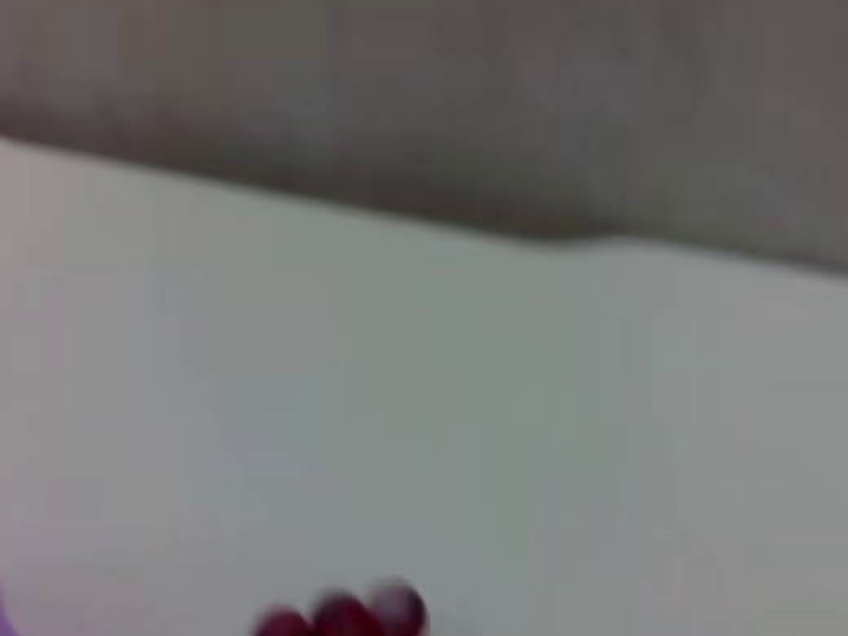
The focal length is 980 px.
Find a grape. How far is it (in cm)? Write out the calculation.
Position in the image: (400, 609)
Endpoints: (382, 625), (421, 599)
Size in the image = sqrt((421 - 382)^2 + (625 - 599)^2) = 47 px
Real size: about 1.5 cm
Depth = focal length * real size / size in the image = 980 * 1.5 / 47 = 31.3 cm
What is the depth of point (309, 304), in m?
0.459
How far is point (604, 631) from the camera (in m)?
0.343
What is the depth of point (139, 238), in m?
0.497
